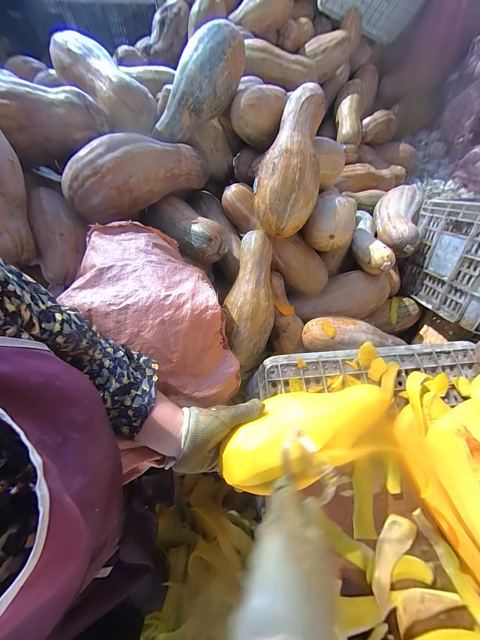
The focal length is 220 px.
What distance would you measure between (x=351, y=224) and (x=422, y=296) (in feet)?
1.37

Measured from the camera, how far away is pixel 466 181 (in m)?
1.18

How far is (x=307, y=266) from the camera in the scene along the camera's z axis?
2.011 feet

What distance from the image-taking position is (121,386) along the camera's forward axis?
0.27 m

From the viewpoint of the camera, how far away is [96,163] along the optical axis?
42.6 cm

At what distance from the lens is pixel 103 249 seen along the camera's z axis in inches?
15.08

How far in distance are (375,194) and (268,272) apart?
0.87m

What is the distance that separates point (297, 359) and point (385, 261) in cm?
40.6

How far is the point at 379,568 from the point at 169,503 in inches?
13.39

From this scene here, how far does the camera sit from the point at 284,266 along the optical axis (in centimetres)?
64.1

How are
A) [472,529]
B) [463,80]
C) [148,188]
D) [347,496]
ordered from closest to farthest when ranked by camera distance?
[472,529]
[347,496]
[148,188]
[463,80]

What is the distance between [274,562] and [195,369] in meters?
0.24

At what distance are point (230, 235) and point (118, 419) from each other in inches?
21.30

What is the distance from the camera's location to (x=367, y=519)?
337 mm

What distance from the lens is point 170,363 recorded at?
32.8cm

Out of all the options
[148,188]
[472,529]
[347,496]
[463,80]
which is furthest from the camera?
[463,80]

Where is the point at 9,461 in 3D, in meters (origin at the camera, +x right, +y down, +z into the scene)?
(-0.156, 0.096, 0.146)

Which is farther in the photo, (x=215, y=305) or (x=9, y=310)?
(x=215, y=305)

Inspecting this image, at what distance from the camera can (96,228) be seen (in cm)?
43.0

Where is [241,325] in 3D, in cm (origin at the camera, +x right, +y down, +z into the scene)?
(0.4, 1.4, 51.9)

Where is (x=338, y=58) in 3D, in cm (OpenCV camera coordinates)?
(75.4, -199.5, 164.8)

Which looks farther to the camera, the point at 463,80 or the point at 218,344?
the point at 463,80
